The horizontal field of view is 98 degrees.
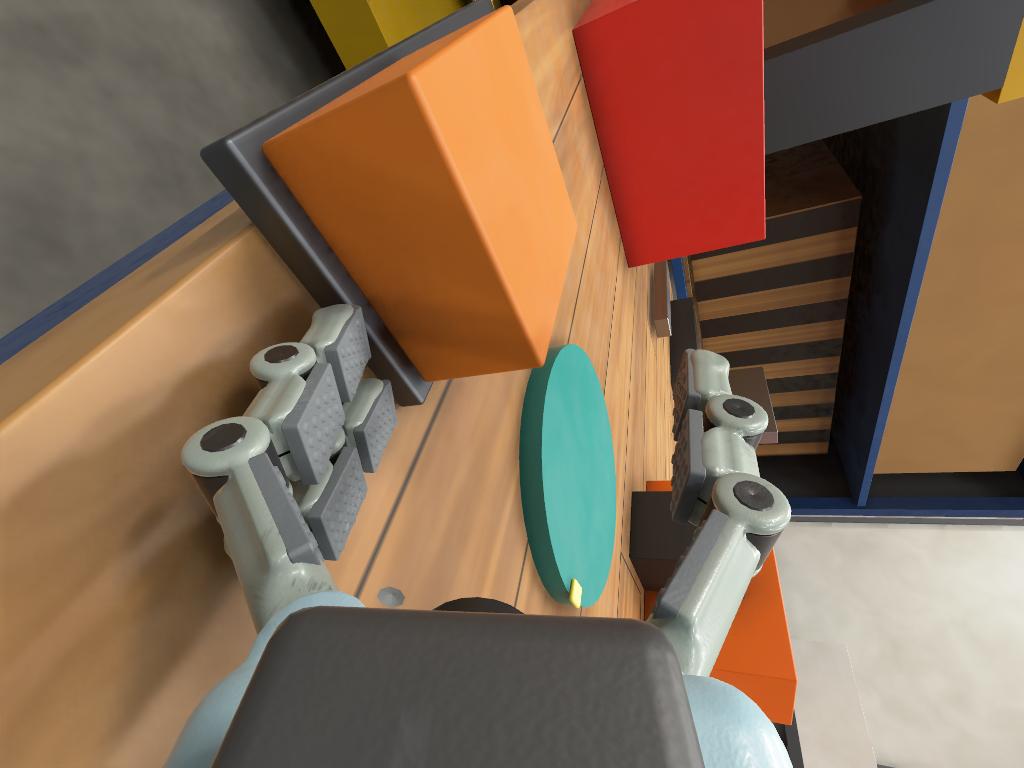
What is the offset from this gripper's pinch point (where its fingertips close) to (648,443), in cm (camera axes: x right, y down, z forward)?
(23.6, 10.7, 62.0)

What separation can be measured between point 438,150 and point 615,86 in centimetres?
60.7

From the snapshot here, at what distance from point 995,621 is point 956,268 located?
15.915ft

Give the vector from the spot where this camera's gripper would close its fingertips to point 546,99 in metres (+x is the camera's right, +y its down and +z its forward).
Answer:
(0.032, -0.263, 0.270)

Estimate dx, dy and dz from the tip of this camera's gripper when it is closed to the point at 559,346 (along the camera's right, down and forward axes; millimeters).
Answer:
(36, -24, 194)

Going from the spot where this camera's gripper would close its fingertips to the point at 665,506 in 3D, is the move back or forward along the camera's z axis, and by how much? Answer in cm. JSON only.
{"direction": "forward", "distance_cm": 40.6}

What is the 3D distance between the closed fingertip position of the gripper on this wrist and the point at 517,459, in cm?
13.5

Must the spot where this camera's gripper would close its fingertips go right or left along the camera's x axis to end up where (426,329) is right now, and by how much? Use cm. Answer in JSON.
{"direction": "left", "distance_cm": 2.9}

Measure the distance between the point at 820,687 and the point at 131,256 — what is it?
5520mm

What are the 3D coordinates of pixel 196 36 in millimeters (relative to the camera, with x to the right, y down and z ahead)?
(-698, -769, 981)

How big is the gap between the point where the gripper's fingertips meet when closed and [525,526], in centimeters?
15.5

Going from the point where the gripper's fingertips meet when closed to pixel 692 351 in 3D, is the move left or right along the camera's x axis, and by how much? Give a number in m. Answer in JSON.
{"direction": "right", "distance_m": 0.057}

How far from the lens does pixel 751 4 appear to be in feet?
1.646

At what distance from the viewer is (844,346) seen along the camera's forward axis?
99.58 inches

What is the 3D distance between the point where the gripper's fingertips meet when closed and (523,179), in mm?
66

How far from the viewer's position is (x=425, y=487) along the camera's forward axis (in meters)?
0.185

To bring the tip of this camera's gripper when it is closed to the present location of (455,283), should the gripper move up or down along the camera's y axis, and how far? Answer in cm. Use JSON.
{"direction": "up", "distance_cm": 2.6}

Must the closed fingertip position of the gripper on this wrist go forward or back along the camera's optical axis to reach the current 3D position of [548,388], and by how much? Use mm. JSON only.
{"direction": "forward", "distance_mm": 145}

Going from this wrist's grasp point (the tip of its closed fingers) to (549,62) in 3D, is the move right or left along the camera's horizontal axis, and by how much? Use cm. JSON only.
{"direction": "right", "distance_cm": 3.7}

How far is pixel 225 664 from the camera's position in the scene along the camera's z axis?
107 mm
